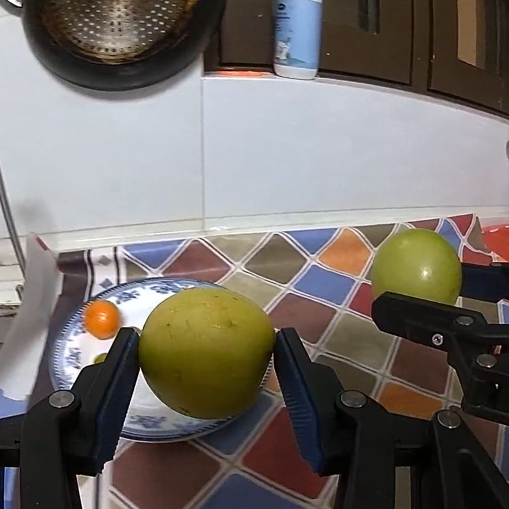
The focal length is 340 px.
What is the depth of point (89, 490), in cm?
19.6
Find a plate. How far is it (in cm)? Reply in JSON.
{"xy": [150, 419], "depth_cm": 24.9}
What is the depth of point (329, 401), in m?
0.07
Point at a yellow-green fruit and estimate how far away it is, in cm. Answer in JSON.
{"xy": [208, 340], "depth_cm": 9.5}
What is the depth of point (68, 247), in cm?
42.9
